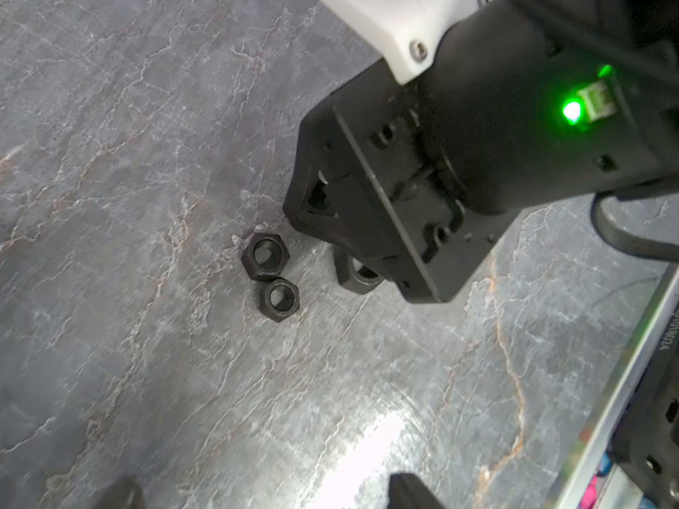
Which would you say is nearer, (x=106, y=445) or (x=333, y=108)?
(x=333, y=108)

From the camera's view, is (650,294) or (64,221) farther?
(650,294)

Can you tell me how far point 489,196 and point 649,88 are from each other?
0.130 feet

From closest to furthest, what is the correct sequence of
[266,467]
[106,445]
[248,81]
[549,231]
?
[106,445], [266,467], [248,81], [549,231]

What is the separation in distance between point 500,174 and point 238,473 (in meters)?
0.151

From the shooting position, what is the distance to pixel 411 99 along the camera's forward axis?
115 mm

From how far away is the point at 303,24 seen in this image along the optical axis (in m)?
0.263

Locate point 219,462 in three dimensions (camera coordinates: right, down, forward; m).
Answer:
(-0.053, 0.086, 0.170)

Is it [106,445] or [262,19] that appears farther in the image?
[262,19]

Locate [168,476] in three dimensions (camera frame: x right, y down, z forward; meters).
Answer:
(-0.073, 0.089, 0.160)

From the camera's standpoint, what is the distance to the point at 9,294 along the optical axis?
6.01 inches

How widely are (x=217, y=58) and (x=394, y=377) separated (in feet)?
0.637

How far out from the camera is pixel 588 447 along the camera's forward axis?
253 millimetres

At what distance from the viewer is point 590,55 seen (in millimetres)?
84

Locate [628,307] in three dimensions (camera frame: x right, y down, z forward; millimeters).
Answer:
(176, 32, 296)

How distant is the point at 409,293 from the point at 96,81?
19.1cm

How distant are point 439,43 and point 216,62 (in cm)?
16.1

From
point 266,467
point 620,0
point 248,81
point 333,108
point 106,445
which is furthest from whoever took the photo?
point 248,81

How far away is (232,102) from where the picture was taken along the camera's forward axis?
226mm

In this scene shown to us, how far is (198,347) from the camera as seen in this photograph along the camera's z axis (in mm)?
180

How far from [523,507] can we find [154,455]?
0.185 m

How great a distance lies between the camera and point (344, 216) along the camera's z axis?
0.127 meters

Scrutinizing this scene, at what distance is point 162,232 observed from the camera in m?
0.188
